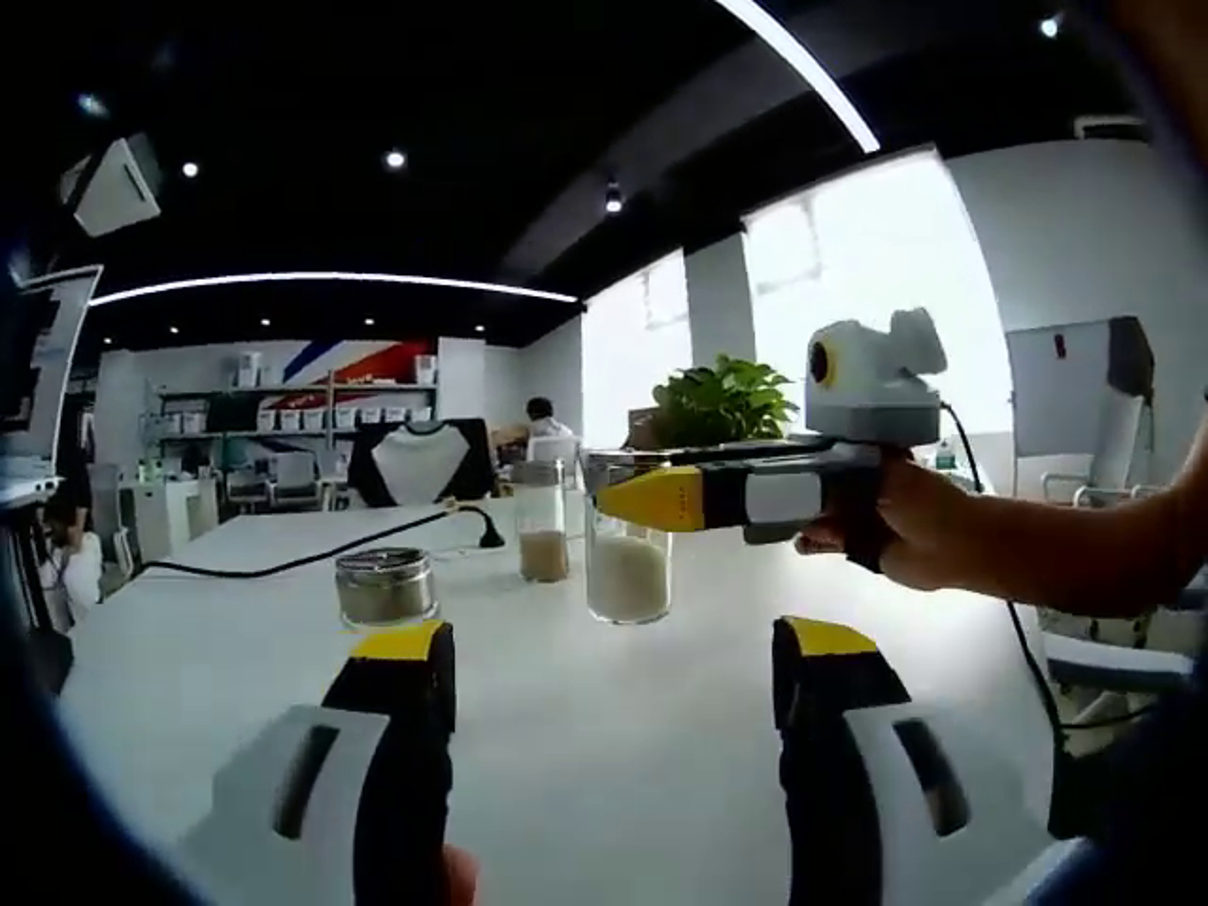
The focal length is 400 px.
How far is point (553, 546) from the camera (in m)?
0.38
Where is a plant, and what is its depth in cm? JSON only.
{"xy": [721, 401], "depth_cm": 95.2}
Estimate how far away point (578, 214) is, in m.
2.94
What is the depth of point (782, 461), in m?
0.16
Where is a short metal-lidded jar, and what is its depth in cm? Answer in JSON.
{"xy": [385, 589], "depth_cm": 12.7}
